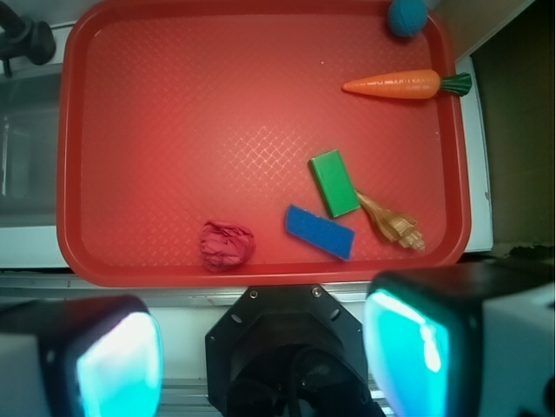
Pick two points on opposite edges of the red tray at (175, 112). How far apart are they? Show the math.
Real size ≈ 41.7 cm
Edge pixels: (59, 143), (464, 143)
Size in the image = 464 − 59 = 405 px
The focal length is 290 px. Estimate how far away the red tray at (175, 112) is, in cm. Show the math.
Distance = focal length × real size / size in the image = 290 × 41.7 / 405 = 29.9 cm
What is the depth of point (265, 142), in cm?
29.7
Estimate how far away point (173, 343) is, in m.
0.284
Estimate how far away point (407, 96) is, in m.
0.292
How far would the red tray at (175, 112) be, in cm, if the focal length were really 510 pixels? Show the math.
Distance = focal length × real size / size in the image = 510 × 41.7 / 405 = 52.5 cm
